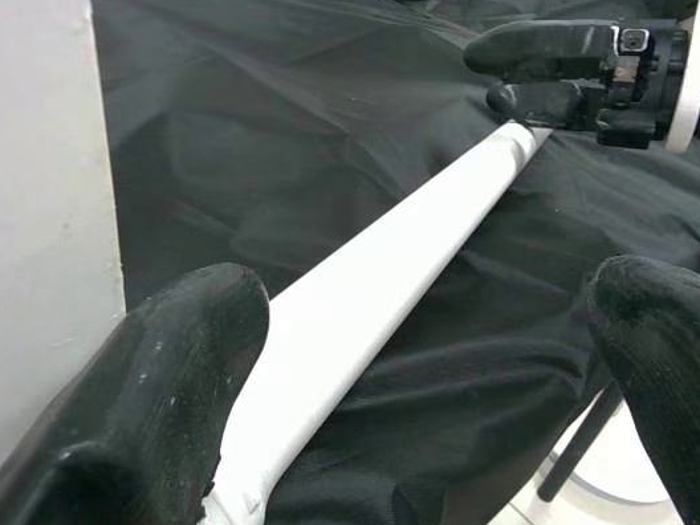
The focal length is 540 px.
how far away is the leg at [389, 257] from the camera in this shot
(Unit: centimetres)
18.3 centimetres

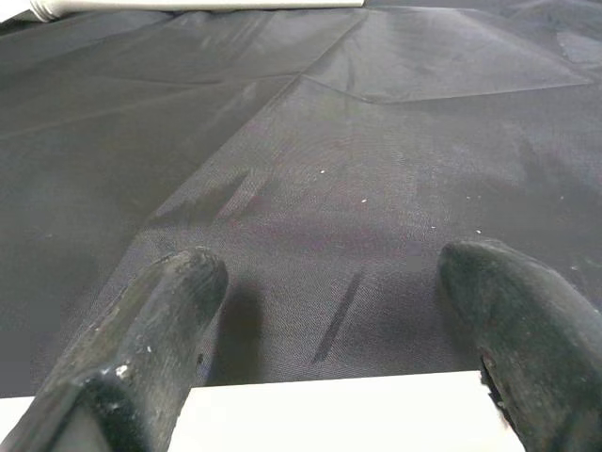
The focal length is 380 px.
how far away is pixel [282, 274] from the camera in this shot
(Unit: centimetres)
13.5 centimetres

